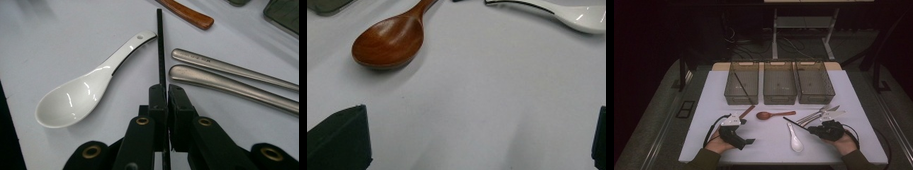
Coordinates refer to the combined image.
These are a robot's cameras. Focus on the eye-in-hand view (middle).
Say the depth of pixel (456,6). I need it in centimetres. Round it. Around 22 cm.
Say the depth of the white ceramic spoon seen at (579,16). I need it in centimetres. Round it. Around 22 cm.
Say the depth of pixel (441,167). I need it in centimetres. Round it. Around 13 cm.
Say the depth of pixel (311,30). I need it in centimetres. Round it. Around 18 cm.
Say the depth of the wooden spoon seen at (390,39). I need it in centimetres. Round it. Around 16 cm.
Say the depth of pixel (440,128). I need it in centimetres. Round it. Around 14 cm.
